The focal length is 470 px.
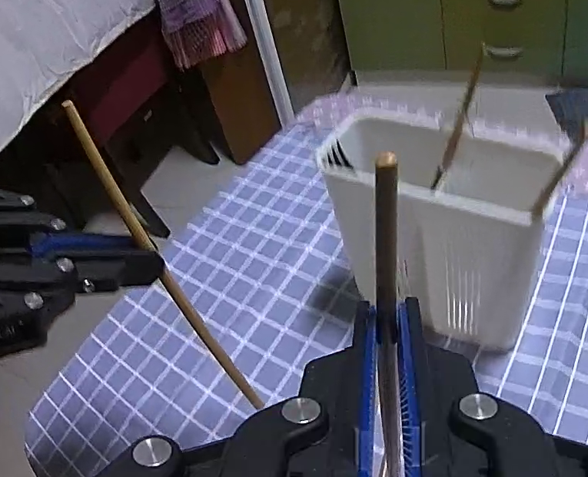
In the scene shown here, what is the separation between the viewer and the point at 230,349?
0.40m

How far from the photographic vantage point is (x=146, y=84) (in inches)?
56.84

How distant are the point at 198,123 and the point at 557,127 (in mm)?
1355

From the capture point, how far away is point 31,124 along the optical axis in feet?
4.67

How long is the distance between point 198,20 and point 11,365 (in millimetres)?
1308

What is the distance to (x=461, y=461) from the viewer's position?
0.07 meters

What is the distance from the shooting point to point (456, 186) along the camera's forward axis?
29.9 centimetres

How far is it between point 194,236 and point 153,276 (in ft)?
0.99

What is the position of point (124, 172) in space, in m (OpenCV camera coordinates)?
(-0.558, -0.204, 1.472)

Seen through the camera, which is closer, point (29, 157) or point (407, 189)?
point (407, 189)

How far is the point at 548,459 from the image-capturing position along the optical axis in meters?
0.06

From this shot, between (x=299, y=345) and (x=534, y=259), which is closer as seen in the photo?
(x=534, y=259)

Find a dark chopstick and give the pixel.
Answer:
(386, 250)

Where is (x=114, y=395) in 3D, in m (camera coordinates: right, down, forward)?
(-0.169, 0.144, 0.397)

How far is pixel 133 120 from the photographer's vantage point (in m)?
1.47

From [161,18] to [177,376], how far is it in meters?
1.20

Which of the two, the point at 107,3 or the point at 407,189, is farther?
the point at 107,3

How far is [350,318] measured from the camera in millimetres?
390
